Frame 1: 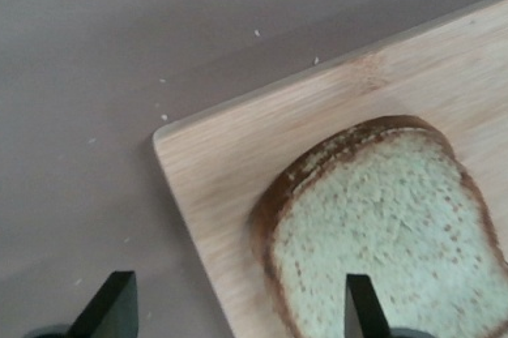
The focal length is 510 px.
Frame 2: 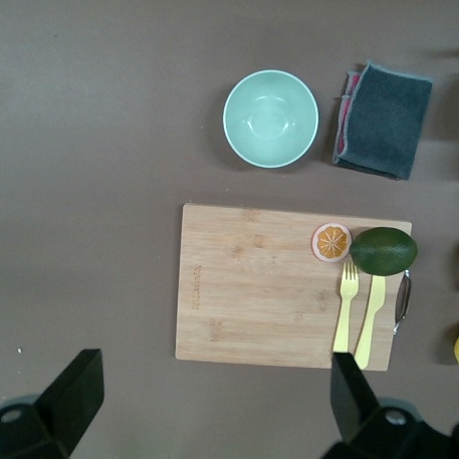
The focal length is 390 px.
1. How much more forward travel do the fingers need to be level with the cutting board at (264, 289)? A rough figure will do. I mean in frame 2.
approx. 40cm
